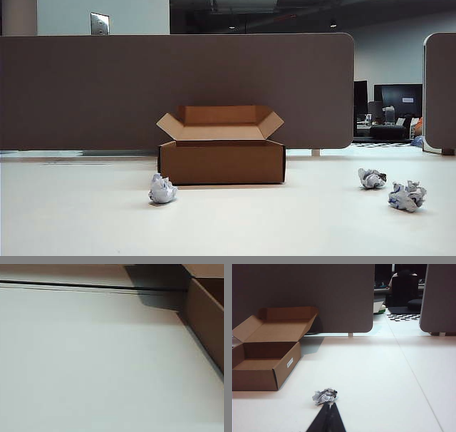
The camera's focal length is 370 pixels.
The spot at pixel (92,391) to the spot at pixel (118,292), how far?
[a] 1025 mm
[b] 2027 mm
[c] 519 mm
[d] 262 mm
d

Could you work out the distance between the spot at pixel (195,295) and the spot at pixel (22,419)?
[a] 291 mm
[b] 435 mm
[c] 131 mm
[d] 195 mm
a

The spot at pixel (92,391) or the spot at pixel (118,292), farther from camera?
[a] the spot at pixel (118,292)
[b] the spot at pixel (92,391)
a

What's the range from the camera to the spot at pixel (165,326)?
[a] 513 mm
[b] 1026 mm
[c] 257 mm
a

